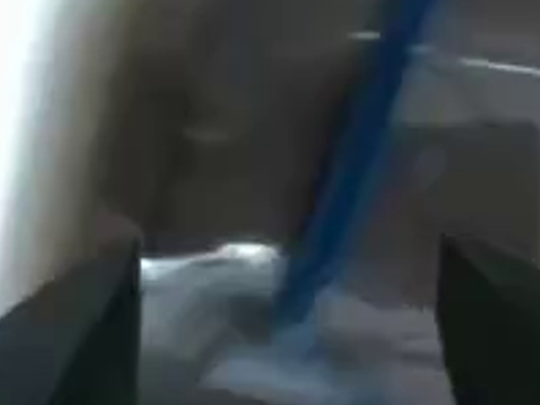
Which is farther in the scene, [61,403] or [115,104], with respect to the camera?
[115,104]

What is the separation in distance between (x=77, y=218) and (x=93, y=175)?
12mm

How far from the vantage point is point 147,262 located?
0.23 meters

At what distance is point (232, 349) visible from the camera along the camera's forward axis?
0.23 metres

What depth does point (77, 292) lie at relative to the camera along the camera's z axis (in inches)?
3.55

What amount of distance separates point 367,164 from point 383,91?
0.02 meters

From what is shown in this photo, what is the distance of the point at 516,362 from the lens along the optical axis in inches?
3.68

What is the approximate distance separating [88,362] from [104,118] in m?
0.15

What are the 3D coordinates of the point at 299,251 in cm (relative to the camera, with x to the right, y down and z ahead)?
(0.7, 1.2, 22.4)

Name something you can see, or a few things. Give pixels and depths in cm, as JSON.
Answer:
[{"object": "blue-handled razor", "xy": [351, 167], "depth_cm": 21.8}]

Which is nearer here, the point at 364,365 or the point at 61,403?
the point at 61,403

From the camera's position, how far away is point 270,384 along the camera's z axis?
0.746 ft

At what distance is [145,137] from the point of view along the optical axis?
0.728ft

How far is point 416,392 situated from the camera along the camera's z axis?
0.23 metres

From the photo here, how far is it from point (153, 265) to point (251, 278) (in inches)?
0.98

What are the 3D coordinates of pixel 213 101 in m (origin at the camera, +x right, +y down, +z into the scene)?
(-0.015, -0.025, 0.222)

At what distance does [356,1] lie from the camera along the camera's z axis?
21.7 cm
